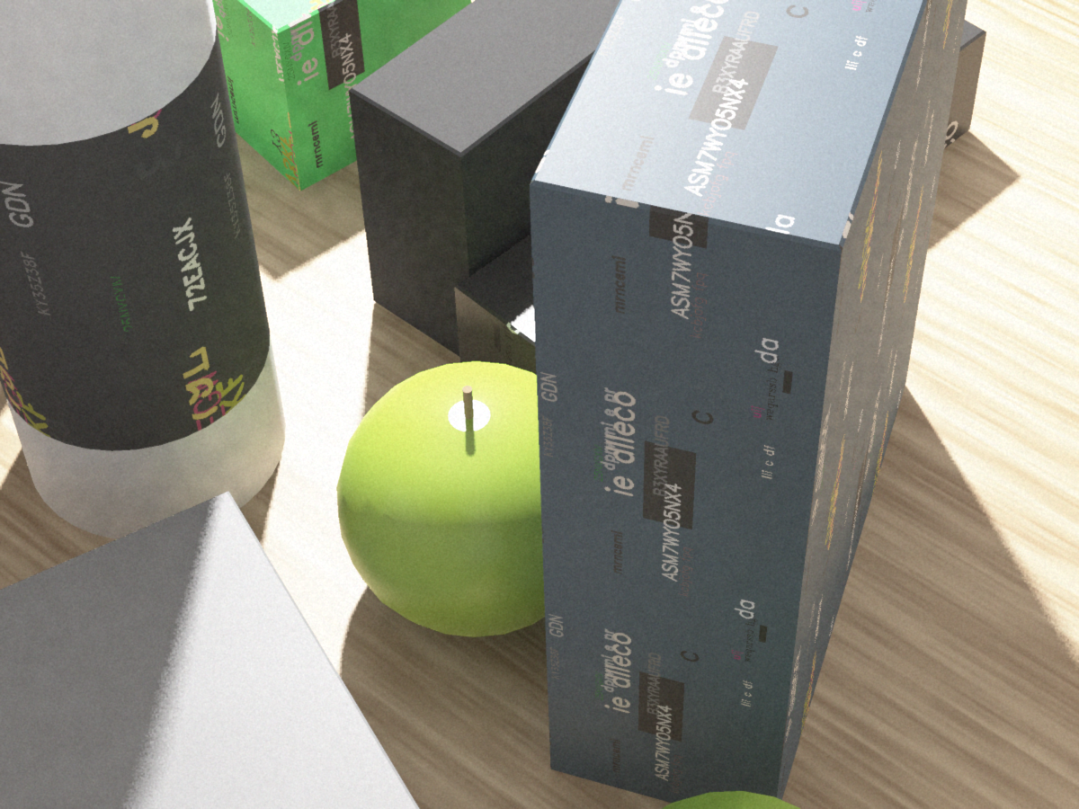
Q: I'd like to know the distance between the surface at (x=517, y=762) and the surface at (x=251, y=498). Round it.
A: 12 centimeters.
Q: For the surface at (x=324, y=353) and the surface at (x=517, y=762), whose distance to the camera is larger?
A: The surface at (x=324, y=353).
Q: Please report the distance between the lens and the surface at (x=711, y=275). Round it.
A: 40 centimeters.
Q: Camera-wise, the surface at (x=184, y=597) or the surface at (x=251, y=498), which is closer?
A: The surface at (x=184, y=597).
